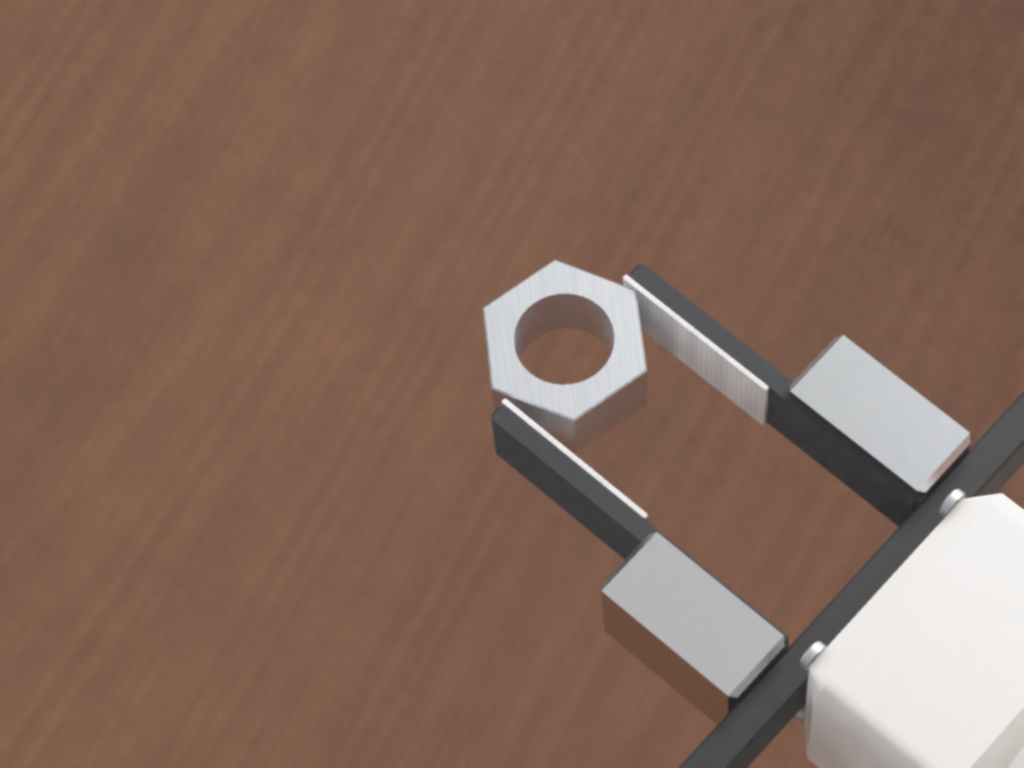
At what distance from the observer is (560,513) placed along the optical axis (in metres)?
1.331

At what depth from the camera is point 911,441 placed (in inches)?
20.79

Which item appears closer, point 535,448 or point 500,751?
point 535,448

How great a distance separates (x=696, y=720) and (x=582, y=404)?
0.776 meters

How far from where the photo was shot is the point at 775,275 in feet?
4.482

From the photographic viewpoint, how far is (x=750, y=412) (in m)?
0.548

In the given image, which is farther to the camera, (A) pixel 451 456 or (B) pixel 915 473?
(A) pixel 451 456

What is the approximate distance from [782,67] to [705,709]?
0.896 meters

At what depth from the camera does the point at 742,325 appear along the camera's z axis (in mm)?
1358

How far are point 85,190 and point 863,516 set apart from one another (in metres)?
0.355

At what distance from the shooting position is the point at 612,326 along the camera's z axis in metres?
0.542

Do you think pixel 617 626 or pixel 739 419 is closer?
pixel 617 626

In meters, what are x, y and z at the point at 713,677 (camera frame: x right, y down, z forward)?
(0.032, 0.046, 0.513)

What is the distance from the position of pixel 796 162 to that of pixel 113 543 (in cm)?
32.7

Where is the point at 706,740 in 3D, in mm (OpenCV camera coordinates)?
(30, 56, 513)

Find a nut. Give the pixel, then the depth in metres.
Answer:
(574, 308), 0.550 metres

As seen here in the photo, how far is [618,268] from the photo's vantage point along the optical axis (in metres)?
1.369

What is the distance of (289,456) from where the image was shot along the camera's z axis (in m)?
1.343
